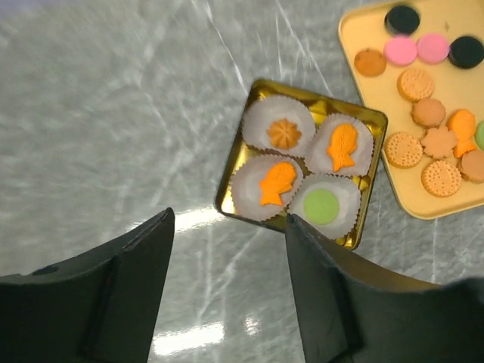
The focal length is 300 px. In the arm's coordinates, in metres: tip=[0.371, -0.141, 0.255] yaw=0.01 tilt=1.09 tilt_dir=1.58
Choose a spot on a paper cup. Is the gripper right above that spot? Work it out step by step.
Paper cup: at (246, 190)
Spot straight below the gripper: (237, 236)
Error right in the picture ≈ 0.010 m
Error up in the picture ≈ 0.051 m
Picture right, in the arm's axes = (cos(yaw), sin(yaw)) = (cos(0.01), sin(0.01)) = (1.000, 0.010)
Picture up, in the arm's axes = (-sin(yaw), cos(yaw)) = (-0.010, 1.000)
Move = error right × picture right + error up × picture up = 0.010 × (1.000, 0.010) + 0.051 × (-0.010, 1.000) = (0.009, 0.051) m
New position = tip + move = (0.371, -0.141) + (0.009, 0.051) = (0.380, -0.090) m
Distance to move = √(0.009² + 0.051²) = 0.052 m
Lined up (within 0.02 m)? 0.052 ≥ 0.02, so no
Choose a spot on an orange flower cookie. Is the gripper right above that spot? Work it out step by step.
Orange flower cookie: at (404, 151)
Spot straight below the gripper: (237, 236)
Error right in the picture ≈ 0.215 m
Error up in the picture ≈ 0.109 m
Picture right, in the arm's axes = (cos(yaw), sin(yaw)) = (cos(0.01), sin(0.01)) = (1.000, 0.010)
Picture up, in the arm's axes = (-sin(yaw), cos(yaw)) = (-0.010, 1.000)
Move = error right × picture right + error up × picture up = 0.215 × (1.000, 0.010) + 0.109 × (-0.010, 1.000) = (0.214, 0.111) m
New position = tip + move = (0.371, -0.141) + (0.214, 0.111) = (0.585, -0.030) m
Distance to move = √(0.214² + 0.111²) = 0.241 m
Lined up (within 0.02 m)? 0.241 ≥ 0.02, so no
